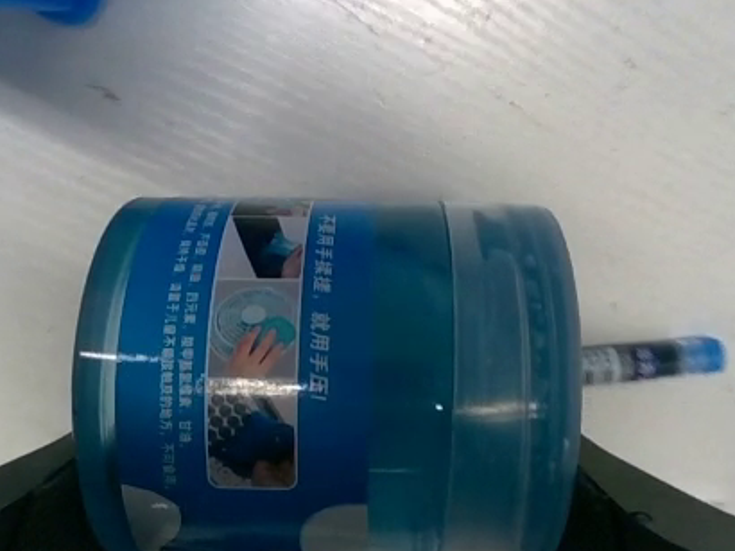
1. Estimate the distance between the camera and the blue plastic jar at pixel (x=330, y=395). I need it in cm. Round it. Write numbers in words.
nine centimetres
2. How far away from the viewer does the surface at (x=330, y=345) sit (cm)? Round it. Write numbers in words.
nine centimetres
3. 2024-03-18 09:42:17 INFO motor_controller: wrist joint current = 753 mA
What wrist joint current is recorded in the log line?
The recorded wrist joint current is 753 mA.
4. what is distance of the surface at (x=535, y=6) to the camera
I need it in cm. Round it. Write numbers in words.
sixteen centimetres
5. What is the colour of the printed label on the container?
Blue
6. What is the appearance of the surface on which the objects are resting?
A pale, whitish surface
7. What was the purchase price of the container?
The purchase price cannot be determined from the photo.
